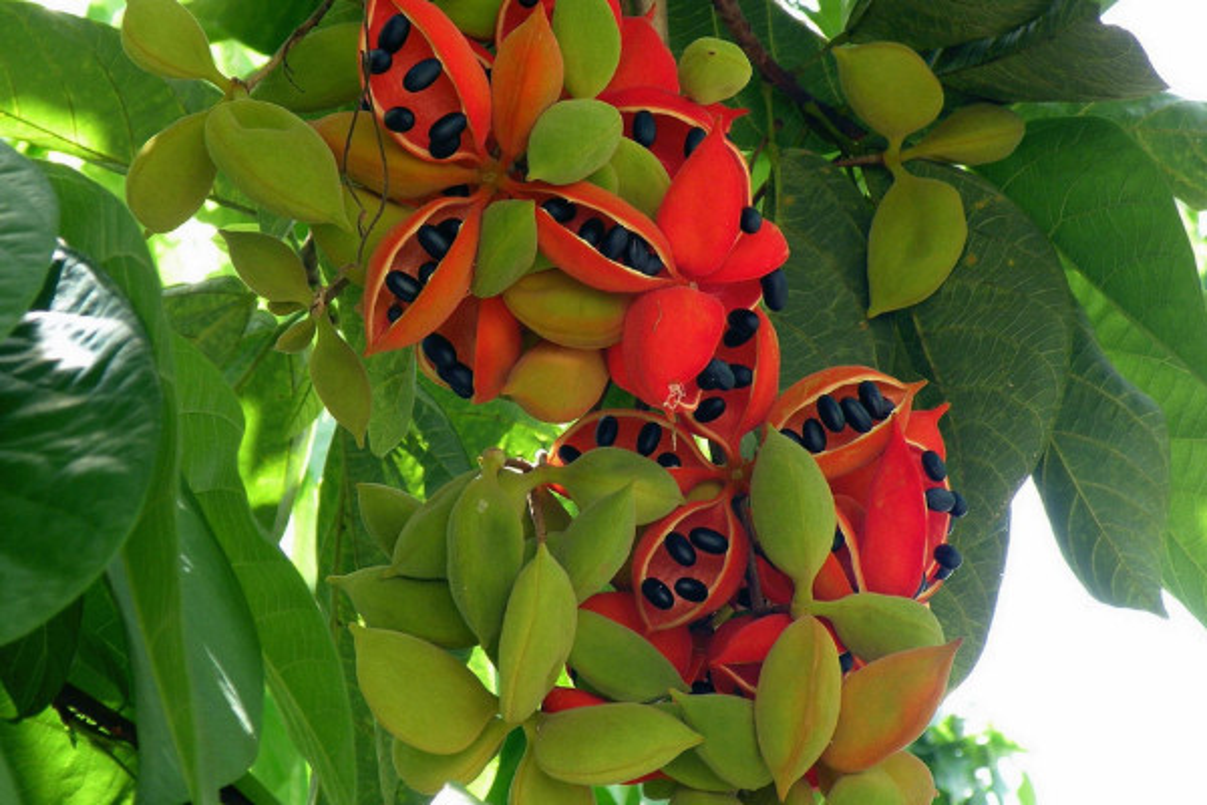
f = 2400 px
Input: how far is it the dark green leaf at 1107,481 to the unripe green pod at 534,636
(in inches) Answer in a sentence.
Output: Going straight from the dark green leaf at 1107,481 to the unripe green pod at 534,636 covers 19.0 in.
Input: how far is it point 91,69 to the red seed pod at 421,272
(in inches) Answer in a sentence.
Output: Going straight from point 91,69 to the red seed pod at 421,272 covers 15.2 in.
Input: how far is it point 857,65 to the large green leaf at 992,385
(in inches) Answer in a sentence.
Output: Going straight from point 857,65 to the large green leaf at 992,385 covers 7.6 in.
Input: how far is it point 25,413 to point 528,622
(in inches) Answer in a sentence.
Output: Going straight from point 25,413 to point 528,622 covers 9.0 in.
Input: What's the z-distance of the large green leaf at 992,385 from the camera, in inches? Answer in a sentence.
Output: Measured from the camera, the large green leaf at 992,385 is 51.8 in away.
